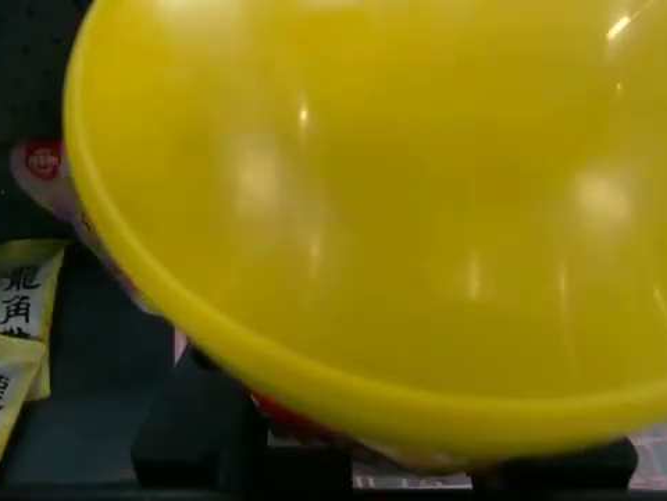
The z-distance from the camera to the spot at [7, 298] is 509 millimeters.
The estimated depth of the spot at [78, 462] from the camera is 449 millimeters.
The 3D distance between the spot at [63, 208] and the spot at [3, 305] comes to 191 millimeters.
